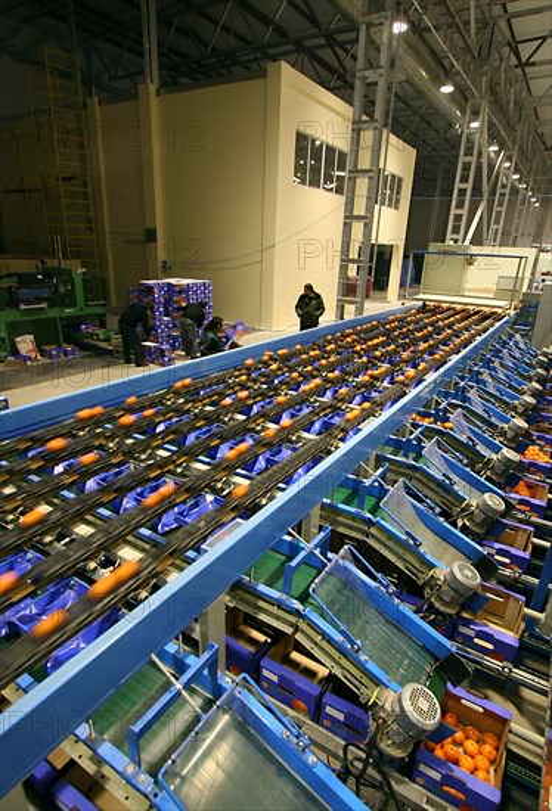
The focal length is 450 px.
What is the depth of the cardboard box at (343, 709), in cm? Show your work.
Edge pixels: (321, 698), (366, 737)
Real size ~ 24.3 cm
Size in pixels = sqrt((366 - 321)**2 + (737 - 698)**2) = 60 px
Depth = focal length * real size / size in pixels = 450 * 24.3 / 60 = 182.2 cm
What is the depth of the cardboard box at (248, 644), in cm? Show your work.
Edge pixels: (237, 609), (236, 675)
Real size ~ 30.3 cm
Size in pixels = sqrt((237 - 236)**2 + (675 - 609)**2) = 66 px
Depth = focal length * real size / size in pixels = 450 * 30.3 / 66 = 206.6 cm
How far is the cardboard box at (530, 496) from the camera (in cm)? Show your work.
Edge pixels: (508, 495), (548, 495)
Real size ~ 30.0 cm
Size in pixels = 548 - 508 = 40 px
Depth = focal length * real size / size in pixels = 450 * 30.0 / 40 = 337.5 cm
